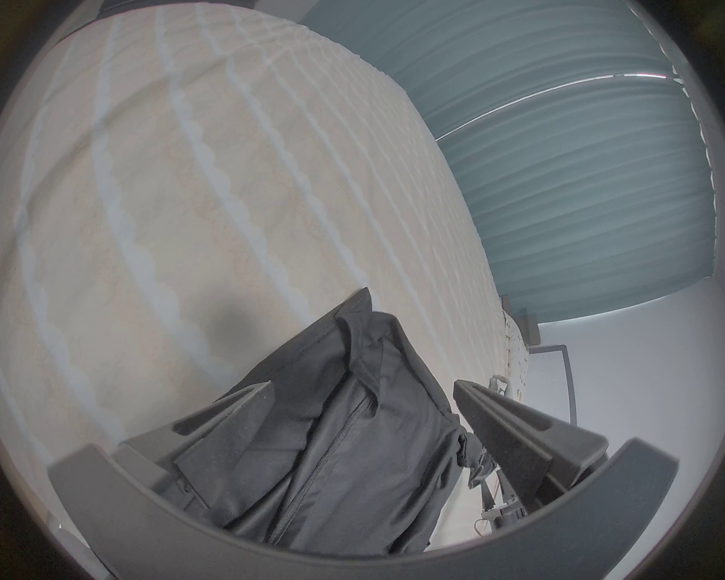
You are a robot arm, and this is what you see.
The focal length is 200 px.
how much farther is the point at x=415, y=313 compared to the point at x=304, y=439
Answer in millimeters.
The point at x=415, y=313 sits deeper in the scene than the point at x=304, y=439, by 157 mm.

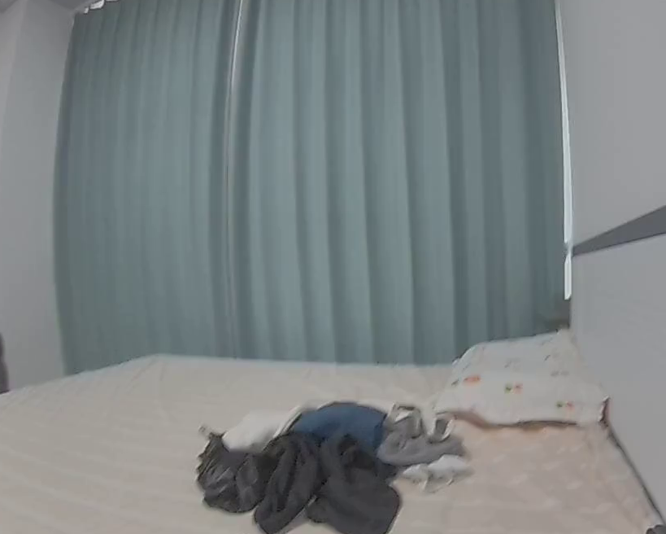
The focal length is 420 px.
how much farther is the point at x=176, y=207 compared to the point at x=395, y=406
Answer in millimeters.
The point at x=176, y=207 sits deeper in the scene than the point at x=395, y=406, by 1706 mm.

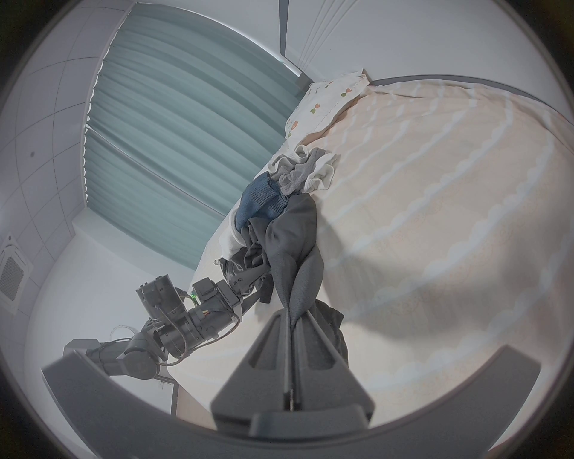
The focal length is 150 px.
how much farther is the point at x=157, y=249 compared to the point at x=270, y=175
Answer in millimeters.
The point at x=157, y=249 sits deeper in the scene than the point at x=270, y=175, by 1918 mm.

